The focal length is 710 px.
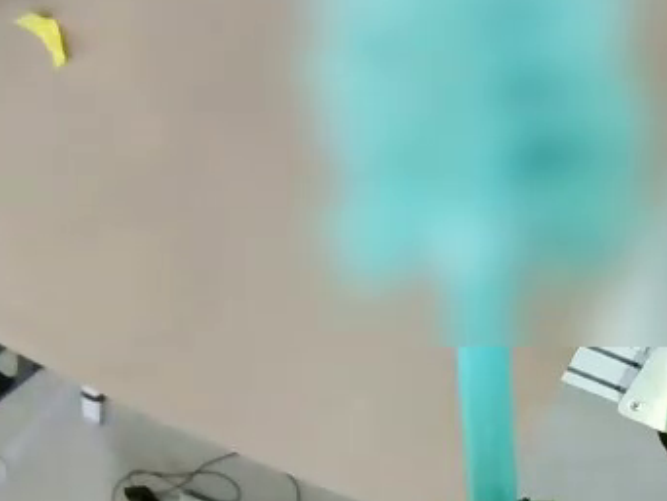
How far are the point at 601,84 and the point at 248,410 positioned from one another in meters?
0.455

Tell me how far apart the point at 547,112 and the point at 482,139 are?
0.012 meters

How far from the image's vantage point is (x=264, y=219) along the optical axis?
448 millimetres

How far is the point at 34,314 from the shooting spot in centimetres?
55.4

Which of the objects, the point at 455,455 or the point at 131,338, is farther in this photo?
the point at 131,338

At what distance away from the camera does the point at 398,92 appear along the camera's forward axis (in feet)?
0.376

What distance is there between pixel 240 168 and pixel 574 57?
13.41 inches

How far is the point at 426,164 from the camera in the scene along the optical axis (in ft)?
0.377

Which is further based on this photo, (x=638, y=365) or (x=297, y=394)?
(x=638, y=365)

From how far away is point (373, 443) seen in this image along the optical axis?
506mm

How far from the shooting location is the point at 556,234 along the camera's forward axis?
11.2 cm

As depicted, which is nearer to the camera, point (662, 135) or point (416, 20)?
point (416, 20)

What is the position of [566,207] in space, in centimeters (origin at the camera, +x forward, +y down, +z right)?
(11.2, -0.8, 3.8)

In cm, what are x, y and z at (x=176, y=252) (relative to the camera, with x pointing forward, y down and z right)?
(48.0, 0.0, -10.8)

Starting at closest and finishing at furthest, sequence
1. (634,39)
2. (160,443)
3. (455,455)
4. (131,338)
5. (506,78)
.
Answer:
(506,78) < (634,39) < (455,455) < (131,338) < (160,443)

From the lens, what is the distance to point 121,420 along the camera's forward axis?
1950 mm

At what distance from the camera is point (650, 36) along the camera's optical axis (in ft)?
1.079

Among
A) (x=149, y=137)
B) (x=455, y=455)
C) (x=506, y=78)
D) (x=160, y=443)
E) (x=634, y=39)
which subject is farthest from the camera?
(x=160, y=443)

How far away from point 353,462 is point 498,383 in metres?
0.421

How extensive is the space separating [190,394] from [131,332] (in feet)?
0.218

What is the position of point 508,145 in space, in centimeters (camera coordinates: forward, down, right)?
(11.2, -1.7, 2.8)

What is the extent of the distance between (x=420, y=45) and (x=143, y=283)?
421mm

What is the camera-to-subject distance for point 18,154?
486mm
